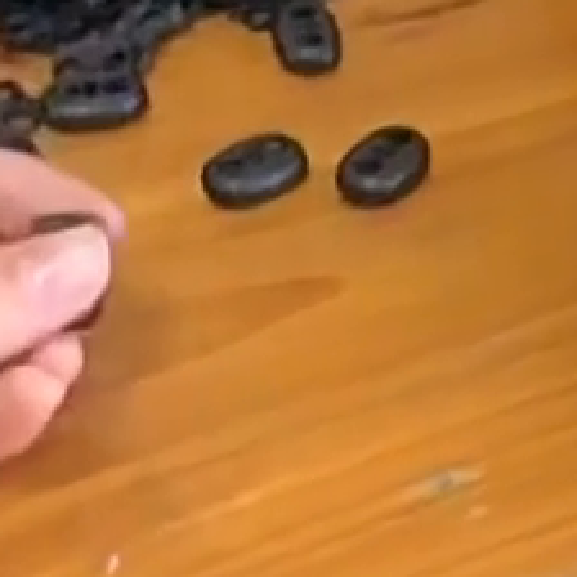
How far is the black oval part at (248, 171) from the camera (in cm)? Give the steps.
Endpoints: (204, 193), (304, 149)
Actual size ~ 2.2 cm
Apparent size = sqrt((304 - 204)**2 + (193 - 149)**2) = 109 px
Focal length ~ 1590 px
Depth = focal length * actual size / apparent size = 1590 * 2.2 / 109 = 32.1 cm
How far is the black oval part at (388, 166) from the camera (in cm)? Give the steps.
Endpoints: (335, 168), (430, 168)
Actual size ~ 1.9 cm
Apparent size = 430 - 335 = 95 px
Depth = focal length * actual size / apparent size = 1590 * 1.9 / 95 = 31.8 cm
